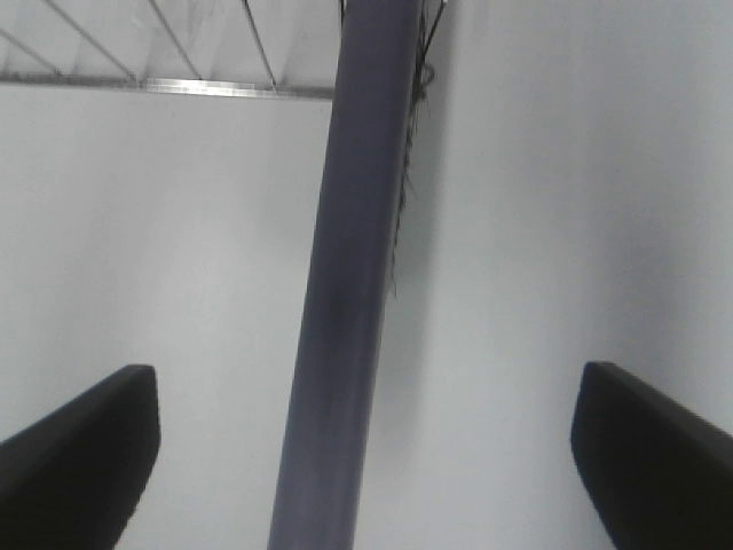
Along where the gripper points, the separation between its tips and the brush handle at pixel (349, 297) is 8 centimetres.
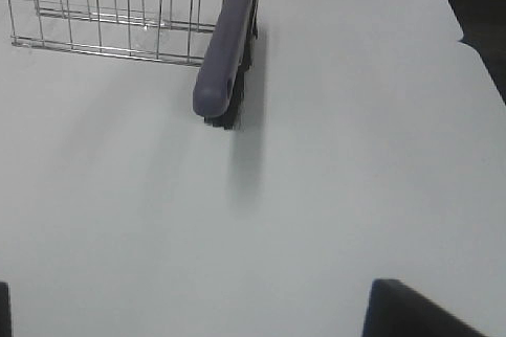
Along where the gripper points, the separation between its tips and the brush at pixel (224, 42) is 37 centimetres.
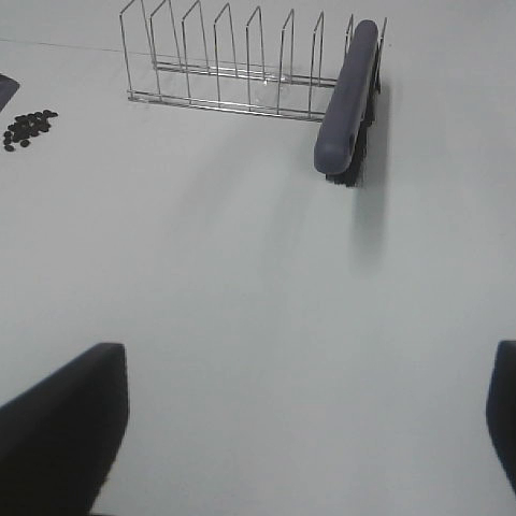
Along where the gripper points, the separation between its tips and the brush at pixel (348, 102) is 36 centimetres.
